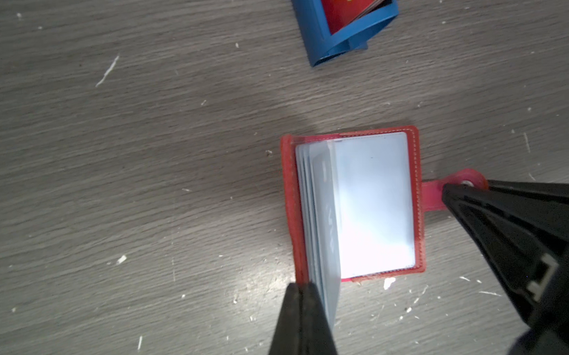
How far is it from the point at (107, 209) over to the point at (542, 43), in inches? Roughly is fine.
13 in
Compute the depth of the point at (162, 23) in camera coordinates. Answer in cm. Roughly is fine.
15 cm
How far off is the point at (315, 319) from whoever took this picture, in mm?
73 mm
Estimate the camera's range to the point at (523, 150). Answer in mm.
177 mm
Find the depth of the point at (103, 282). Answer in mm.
166 mm
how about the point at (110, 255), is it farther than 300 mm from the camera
nope
